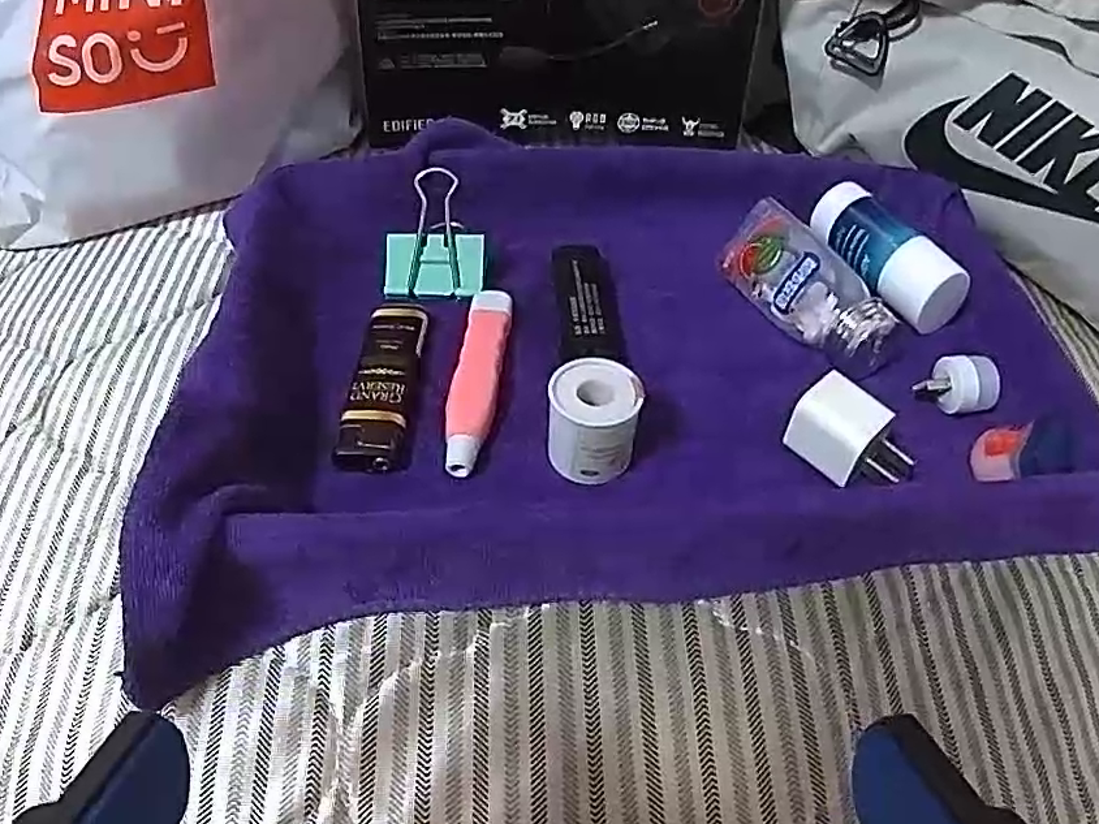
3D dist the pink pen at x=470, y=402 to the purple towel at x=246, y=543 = 3.7 in.
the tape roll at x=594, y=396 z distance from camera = 10.2 in.
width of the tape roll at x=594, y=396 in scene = 1.1 in.
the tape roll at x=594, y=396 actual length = 1.6 in.
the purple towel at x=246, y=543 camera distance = 8.5 in.
